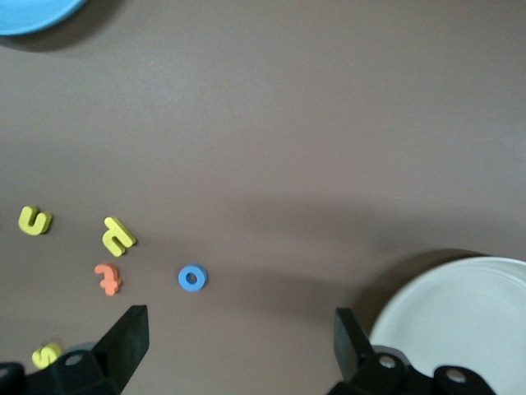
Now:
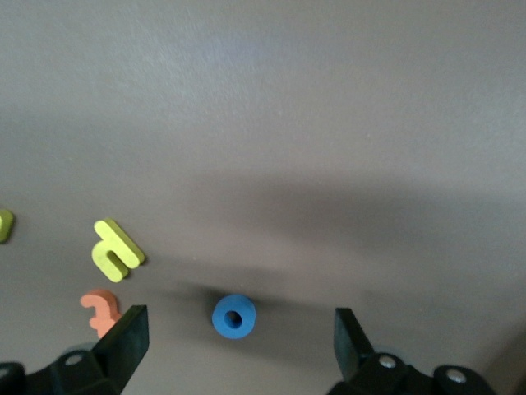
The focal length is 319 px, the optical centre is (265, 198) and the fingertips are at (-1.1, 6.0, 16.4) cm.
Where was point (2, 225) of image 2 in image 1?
[45, 222]
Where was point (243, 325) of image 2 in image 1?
[198, 283]
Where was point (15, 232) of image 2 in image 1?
[52, 226]
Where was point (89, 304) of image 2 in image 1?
[100, 271]
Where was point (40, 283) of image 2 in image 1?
[68, 259]
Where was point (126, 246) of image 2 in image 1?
[124, 233]
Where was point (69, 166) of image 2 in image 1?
[88, 184]
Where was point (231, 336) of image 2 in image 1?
[189, 289]
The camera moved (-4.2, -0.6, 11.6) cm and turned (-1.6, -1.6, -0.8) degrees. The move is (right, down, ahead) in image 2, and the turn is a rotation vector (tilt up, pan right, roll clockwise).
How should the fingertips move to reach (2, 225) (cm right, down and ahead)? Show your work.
In image 1: (45, 222)
Lens distortion: small
Without the rotation = (45, 222) rotated by (1.6, 1.6, 0.8) degrees = (58, 210)
Disparity in x = 58 - 2 = 56 px
Pixels from centre = 58 - 265 = -207 px
Depth = (focal length * move right - pixels from centre * move ahead) / disparity = (319 * (-4.2) - (-207) * 11.6) / 56 = (-1339.8 - (-2401.2)) / 56 = 1061.4 / 56 = 19.0 cm
Right of the camera ≈ -15.9 cm
Down from the camera ≈ 1.6 cm
Offset = (right, down, depth) - fingertips = (-15.9, 1.6, 19.0) - (-1.1, 6.0, 16.4) = (-14.8, -4.4, 2.6) cm
Between the fingers? no
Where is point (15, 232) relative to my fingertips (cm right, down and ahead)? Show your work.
In image 1: (52, 226)
Lens distortion: small
Without the rotation = (52, 226) rotated by (1.6, 1.6, 0.8) degrees = (65, 214)
Disparity in x = 65 - 15 = 50 px
Pixels from centre = 65 - 265 = -200 px
Depth = (focal length * move right - pixels from centre * move ahead) / disparity = (319 * (-4.2) - (-200) * 11.6) / 50 = (-1339.8 - (-2320)) / 50 = 980.2 / 50 = 19.6 cm
Right of the camera = (x - centre x) * depth / focal length = (15 - 265) * 19.6 / 319 = -15.4 cm
Down from the camera = (y - centre y) * depth / focal length = (232 - 198) * 19.6 / 319 = 2.1 cm
Offset = (right, down, depth) - fingertips = (-15.4, 2.1, 19.6) - (-1.1, 6.0, 16.4) = (-14.3, -3.9, 3.2) cm
Between the fingers? no
